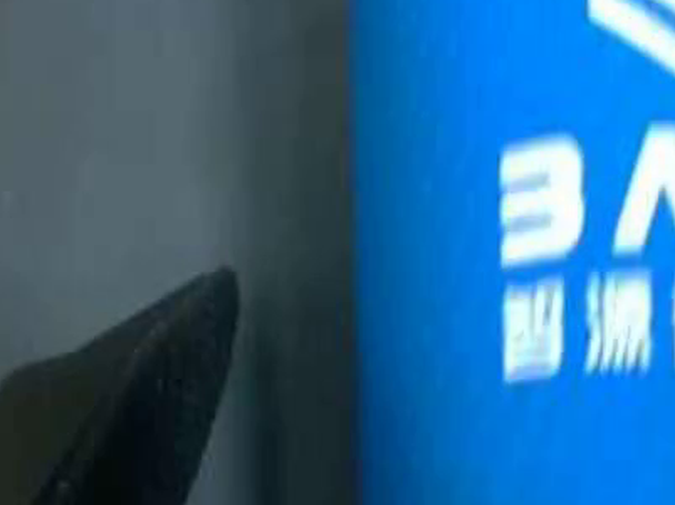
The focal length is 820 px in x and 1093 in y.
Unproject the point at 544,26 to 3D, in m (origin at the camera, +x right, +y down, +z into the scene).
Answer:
(0.020, -0.016, 0.076)

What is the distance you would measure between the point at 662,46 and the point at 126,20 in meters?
0.102

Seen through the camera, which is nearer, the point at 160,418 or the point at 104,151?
the point at 160,418

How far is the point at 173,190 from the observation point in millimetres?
140

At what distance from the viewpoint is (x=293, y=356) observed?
132 mm

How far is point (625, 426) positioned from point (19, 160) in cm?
10.7

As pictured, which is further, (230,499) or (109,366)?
(230,499)

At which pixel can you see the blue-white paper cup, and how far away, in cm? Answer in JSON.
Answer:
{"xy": [647, 210], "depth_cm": 6.9}

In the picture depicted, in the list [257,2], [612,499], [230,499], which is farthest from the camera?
[257,2]

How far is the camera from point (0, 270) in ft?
0.439

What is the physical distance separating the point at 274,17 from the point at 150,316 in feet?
0.194

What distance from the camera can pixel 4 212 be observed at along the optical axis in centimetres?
13.7

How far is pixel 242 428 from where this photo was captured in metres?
0.128

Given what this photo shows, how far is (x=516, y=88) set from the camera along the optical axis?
0.076 m

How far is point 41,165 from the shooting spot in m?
0.140

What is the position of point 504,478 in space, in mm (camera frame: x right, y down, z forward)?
(15, 15, 71)

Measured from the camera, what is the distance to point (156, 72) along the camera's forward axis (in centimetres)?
14.7
